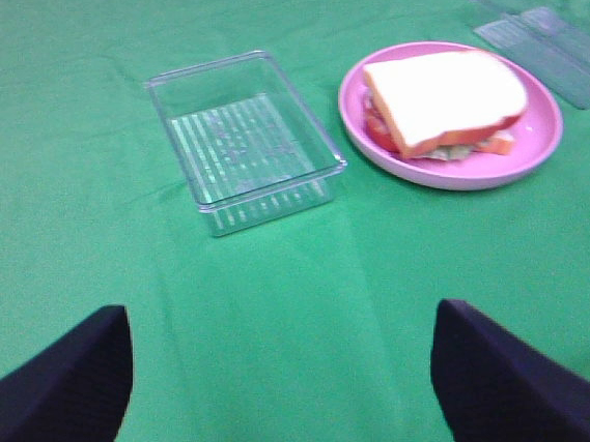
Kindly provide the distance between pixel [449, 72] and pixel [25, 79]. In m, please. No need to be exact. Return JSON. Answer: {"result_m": 0.48}
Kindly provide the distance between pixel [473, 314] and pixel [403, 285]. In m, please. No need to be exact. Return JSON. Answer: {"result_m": 0.31}
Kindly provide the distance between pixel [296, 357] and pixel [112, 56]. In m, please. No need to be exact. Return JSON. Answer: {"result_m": 0.45}
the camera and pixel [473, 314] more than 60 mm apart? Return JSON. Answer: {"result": true}
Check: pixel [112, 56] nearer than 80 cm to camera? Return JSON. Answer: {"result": true}
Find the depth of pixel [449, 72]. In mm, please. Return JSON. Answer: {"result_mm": 514}
